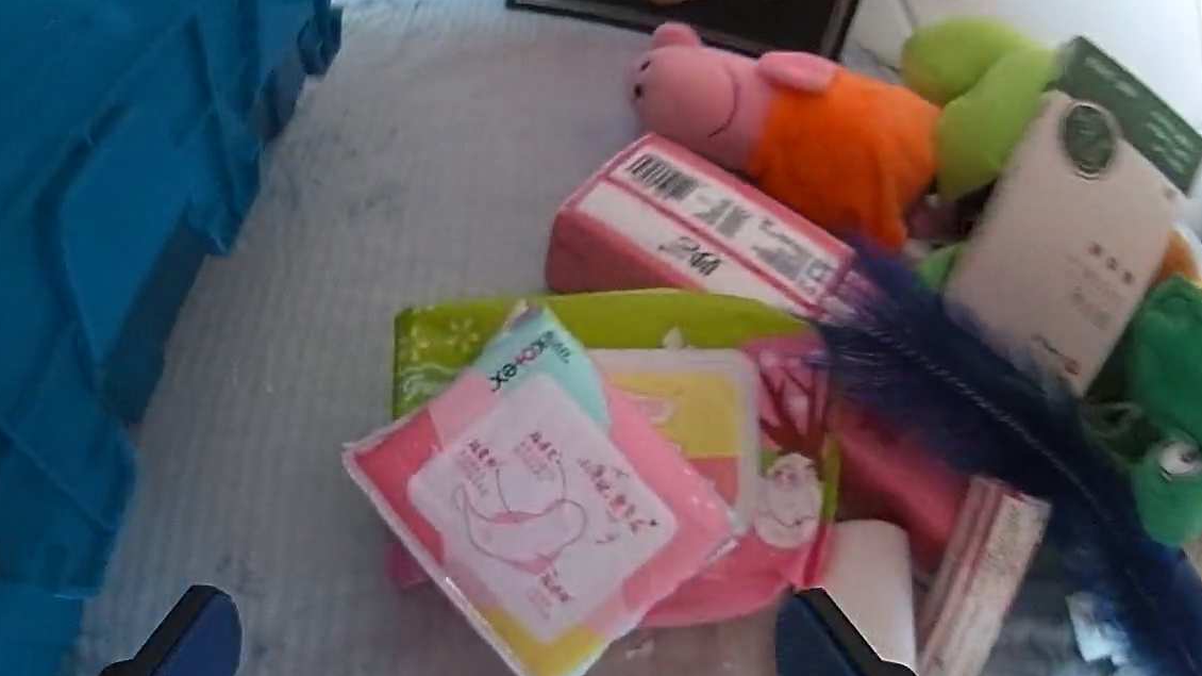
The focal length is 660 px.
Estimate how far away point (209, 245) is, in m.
0.20
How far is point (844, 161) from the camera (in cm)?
29.0
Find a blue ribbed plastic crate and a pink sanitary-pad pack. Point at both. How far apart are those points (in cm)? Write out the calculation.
Blue ribbed plastic crate: at (32, 166), depth: about 10.1 cm
Pink sanitary-pad pack: at (529, 489), depth: about 16.5 cm
Gap in the image plane: about 12.3 cm
Depth gap = 16.5 - 10.1 = 6.4 cm
Straight-line distance = sqrt(gap in the image plane^2 + depth gap^2) = sqrt(12.3^2 + 6.4^2) = 13.9 cm
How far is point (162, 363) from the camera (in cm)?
26.8
